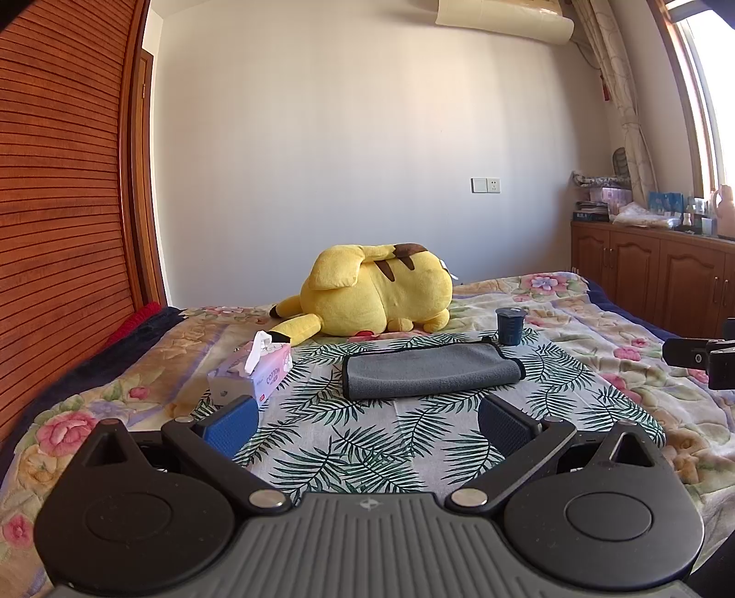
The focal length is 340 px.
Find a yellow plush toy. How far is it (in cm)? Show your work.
Position in the image: (372, 294)
Edges: (300, 291), (452, 288)
Span in the image = sqrt((452 - 300)^2 + (291 - 288)^2) = 152 px
Actual span: about 37.0 cm
Depth = focal length * actual span / span in the image = 340 * 37.0 / 152 = 82.8 cm
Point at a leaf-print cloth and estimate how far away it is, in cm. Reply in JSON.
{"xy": [349, 442], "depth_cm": 40.2}
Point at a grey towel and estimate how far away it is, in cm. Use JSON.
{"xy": [430, 370], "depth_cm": 55.4}
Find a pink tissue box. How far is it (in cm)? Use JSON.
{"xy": [257, 373], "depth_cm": 48.5}
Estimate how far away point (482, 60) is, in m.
1.482
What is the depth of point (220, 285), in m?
1.811
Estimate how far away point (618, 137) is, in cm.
150.3
